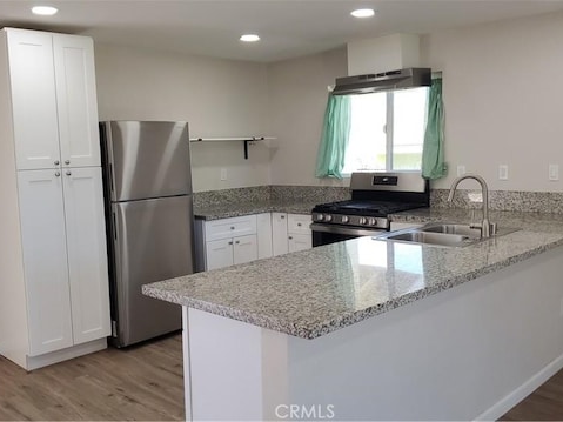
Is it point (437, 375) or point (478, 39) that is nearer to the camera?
point (437, 375)

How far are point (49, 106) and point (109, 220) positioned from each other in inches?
33.4

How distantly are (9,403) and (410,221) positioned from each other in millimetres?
2718

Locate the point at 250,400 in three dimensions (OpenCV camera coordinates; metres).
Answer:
(-0.10, 0.63, 1.91)

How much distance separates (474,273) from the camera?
90.2 inches

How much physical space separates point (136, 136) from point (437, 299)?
2367 millimetres

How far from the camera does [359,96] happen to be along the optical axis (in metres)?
4.95

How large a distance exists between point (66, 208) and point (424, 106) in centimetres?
277

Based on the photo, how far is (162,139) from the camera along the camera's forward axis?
159 inches

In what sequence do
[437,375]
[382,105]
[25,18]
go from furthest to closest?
[382,105] → [25,18] → [437,375]

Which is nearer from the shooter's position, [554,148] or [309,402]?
[309,402]

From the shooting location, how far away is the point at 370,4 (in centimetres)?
339

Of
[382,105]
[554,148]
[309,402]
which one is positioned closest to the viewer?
[309,402]

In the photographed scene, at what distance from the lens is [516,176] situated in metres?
4.09

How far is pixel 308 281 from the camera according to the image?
7.14ft

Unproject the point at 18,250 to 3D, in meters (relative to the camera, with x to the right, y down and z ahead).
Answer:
(-1.64, 0.25, 3.49)

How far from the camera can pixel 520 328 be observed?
9.89ft

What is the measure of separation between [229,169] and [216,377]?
345 cm

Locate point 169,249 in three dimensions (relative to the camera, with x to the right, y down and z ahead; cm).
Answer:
(-81, 28, 415)

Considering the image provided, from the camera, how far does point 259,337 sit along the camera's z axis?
6.02ft

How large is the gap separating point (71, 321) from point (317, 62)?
3020 mm

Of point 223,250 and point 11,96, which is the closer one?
point 11,96

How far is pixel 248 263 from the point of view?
2531 mm
